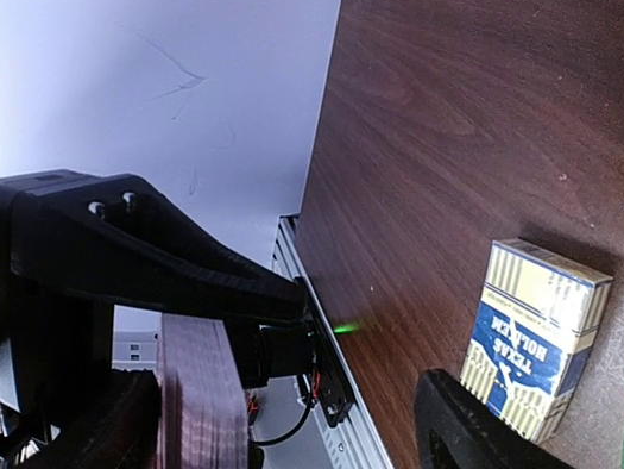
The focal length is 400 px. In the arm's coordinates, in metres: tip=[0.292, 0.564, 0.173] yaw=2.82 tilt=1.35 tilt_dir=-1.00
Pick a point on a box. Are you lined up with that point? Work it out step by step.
Box: pixel (543, 301)
Where the gripper would land if lowered vertically: (613, 318)
Gap right in the image ≈ -0.026 m
Gap up in the image ≈ 0.011 m
Image right, in the arm's axes = (cos(yaw), sin(yaw)) = (cos(2.82), sin(2.82)) = (-0.949, 0.316)
Image up, in the arm's axes = (-sin(yaw), cos(yaw)) = (-0.316, -0.949)
Move = gap right × image right + gap up × image up = -0.026 × (-0.949, 0.316) + 0.011 × (-0.316, -0.949) = (0.021, -0.019) m
Target = tip + move = (0.292, 0.564) + (0.021, -0.019) = (0.313, 0.545) m
Length of the move = √(0.021² + (-0.019)²) = 0.028 m
Lined up (within 0.02 m)? 0.028 ≥ 0.02, so no
